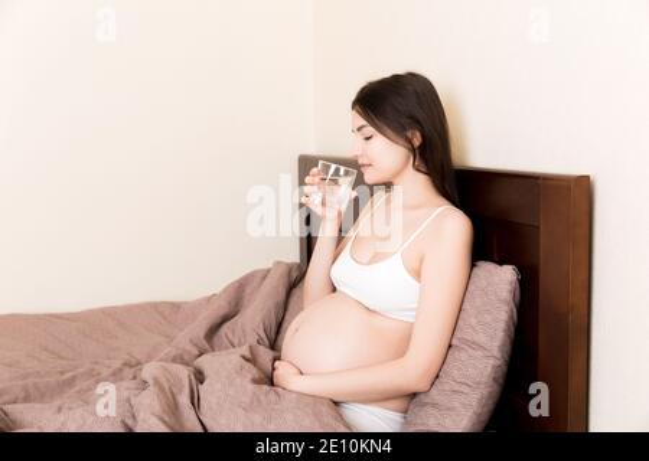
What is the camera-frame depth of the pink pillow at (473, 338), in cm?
128.8
